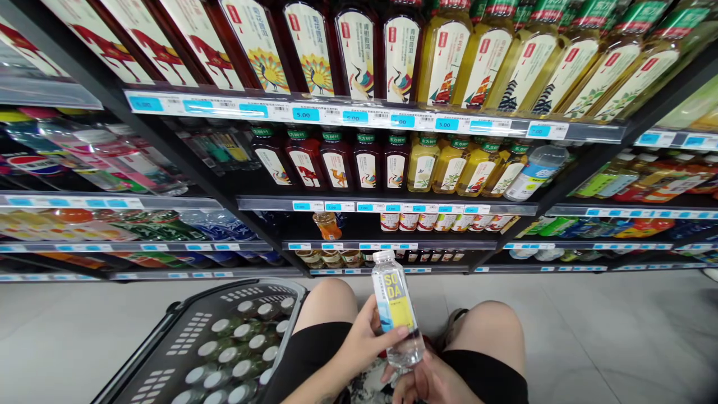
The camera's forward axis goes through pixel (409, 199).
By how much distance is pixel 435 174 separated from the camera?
513 mm

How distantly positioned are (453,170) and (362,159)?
0.242 meters

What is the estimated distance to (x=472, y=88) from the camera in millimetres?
290

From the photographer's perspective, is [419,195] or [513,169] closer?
[513,169]

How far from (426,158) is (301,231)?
1174 millimetres

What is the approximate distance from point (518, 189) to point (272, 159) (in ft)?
2.174

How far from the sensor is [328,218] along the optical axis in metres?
0.609

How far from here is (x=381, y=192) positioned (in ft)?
1.786

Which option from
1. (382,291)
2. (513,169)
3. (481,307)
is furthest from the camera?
(481,307)

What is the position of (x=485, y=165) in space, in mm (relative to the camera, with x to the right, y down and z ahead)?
(198, -118, 462)

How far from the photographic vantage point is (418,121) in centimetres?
31.1

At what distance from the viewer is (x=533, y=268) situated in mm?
1061

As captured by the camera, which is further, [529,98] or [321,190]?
[321,190]

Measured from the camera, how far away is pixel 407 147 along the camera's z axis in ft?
1.483

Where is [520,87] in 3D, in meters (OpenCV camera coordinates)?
(0.179, -0.240, 0.287)

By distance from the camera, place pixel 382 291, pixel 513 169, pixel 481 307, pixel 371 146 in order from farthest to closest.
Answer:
1. pixel 481 307
2. pixel 513 169
3. pixel 371 146
4. pixel 382 291

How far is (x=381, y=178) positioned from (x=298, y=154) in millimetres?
208

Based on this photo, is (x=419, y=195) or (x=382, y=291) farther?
(x=419, y=195)

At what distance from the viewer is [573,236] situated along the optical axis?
0.819 metres

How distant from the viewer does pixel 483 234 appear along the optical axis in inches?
30.05

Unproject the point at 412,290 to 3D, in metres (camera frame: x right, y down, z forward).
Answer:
(0.019, 0.654, 0.973)

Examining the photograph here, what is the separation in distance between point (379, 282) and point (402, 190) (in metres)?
0.344

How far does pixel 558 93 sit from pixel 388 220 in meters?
0.596
